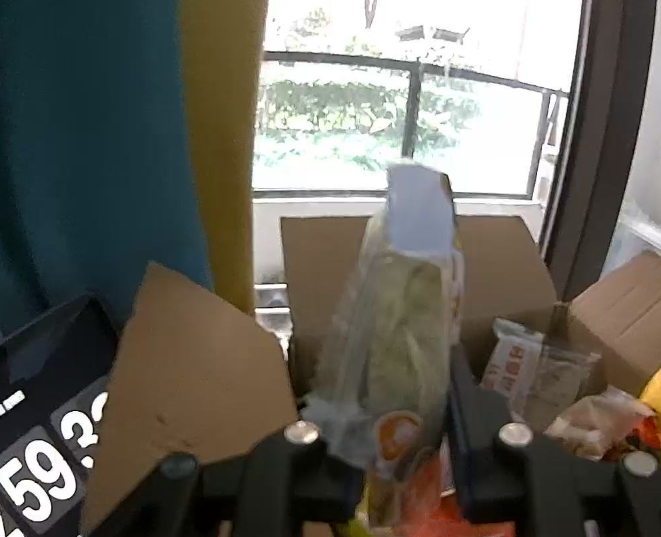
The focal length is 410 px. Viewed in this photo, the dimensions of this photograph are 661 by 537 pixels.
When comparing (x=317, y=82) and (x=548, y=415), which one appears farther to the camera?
(x=317, y=82)

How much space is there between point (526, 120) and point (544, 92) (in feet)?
0.640

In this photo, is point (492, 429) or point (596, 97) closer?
point (492, 429)

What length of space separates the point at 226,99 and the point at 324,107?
1547mm

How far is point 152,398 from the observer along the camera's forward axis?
16.0cm

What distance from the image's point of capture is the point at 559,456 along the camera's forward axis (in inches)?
2.56

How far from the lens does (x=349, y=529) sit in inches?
8.05

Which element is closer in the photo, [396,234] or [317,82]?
[396,234]

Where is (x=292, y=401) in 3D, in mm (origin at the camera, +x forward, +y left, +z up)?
(248, 25, -83)

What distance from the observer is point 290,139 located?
1.695 metres

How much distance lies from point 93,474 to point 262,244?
67.11 inches

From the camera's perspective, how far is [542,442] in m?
0.070

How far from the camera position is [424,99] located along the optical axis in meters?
1.743

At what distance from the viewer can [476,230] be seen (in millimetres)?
393

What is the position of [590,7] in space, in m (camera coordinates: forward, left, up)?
(0.319, -0.275, 0.296)

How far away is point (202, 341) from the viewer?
0.223 meters

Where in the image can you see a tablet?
(2, 465)
